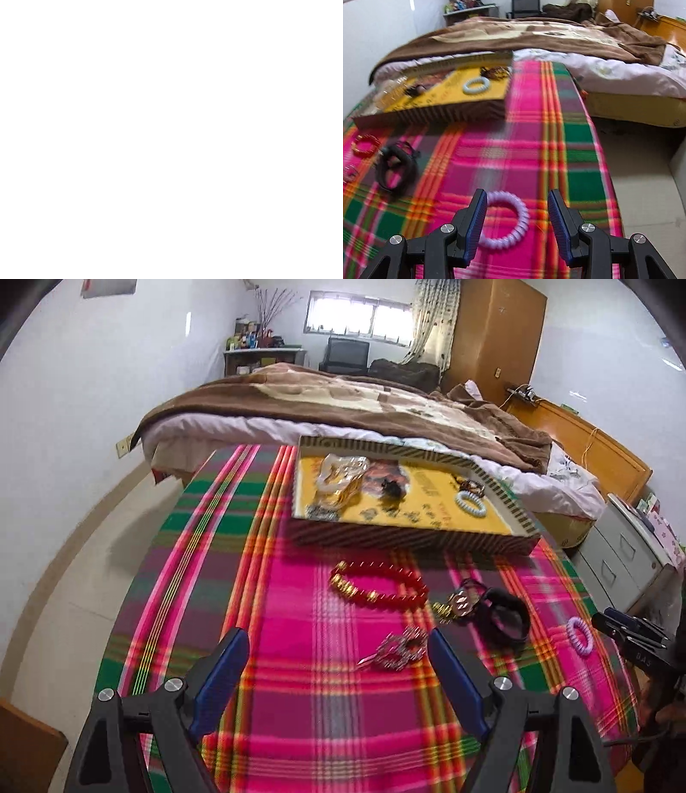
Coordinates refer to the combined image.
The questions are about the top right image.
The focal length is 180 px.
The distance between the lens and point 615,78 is 565 mm.
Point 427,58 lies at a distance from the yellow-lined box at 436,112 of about 639 mm.
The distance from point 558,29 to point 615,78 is 822 mm.
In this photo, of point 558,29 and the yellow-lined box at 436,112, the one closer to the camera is the yellow-lined box at 436,112.
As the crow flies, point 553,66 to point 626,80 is 378 mm.
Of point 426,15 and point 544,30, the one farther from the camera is point 426,15.
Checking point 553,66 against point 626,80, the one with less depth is point 553,66.
